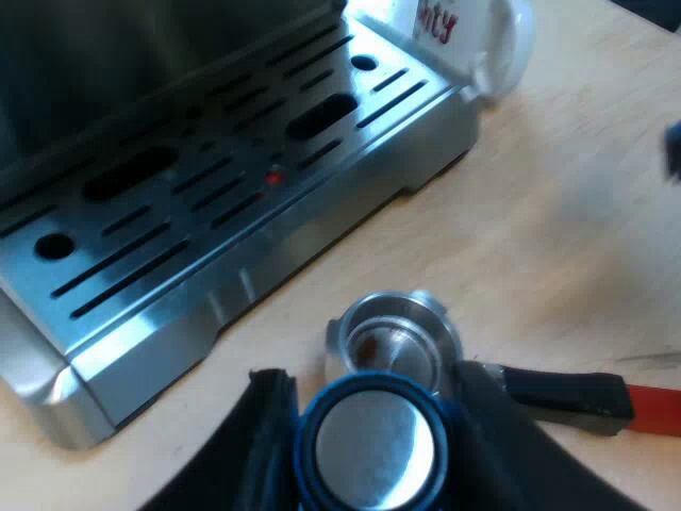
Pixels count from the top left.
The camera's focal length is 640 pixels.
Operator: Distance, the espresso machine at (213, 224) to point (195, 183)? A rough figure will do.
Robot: ~3 cm.
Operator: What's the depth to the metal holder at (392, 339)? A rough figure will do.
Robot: ~32 cm.
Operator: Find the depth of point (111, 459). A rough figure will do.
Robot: ~31 cm.
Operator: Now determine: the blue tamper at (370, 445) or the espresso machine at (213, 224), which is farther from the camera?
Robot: The espresso machine.
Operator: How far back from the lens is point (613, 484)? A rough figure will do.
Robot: ~33 cm.
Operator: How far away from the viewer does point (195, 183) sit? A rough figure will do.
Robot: ~35 cm.
